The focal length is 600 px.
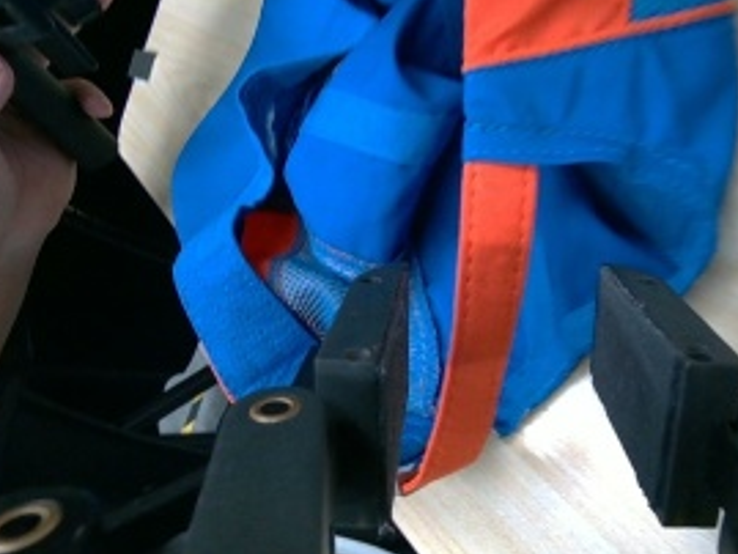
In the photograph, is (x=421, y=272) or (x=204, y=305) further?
(x=204, y=305)

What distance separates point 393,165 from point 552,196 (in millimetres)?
44

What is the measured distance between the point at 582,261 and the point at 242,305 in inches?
4.36

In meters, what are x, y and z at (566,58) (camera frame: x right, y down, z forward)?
(0.039, -0.044, 0.114)

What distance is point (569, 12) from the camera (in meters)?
0.11

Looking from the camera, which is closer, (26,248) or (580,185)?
(580,185)

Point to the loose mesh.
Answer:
(311,281)

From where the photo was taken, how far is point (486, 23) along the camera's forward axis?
11.6 centimetres

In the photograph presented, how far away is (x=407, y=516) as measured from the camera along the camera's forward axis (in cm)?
17.7

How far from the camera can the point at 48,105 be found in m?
0.31

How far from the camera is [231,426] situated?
0.07 m

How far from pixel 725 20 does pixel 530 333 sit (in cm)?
7.7

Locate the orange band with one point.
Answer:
(489,286)

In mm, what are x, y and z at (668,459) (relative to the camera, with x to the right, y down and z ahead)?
(38, 23, 71)

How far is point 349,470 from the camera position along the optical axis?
0.08 m

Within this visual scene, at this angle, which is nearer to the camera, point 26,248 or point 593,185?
point 593,185

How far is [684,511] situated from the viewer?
72 mm

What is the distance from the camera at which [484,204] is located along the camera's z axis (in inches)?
4.76

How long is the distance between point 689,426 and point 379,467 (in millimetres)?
39
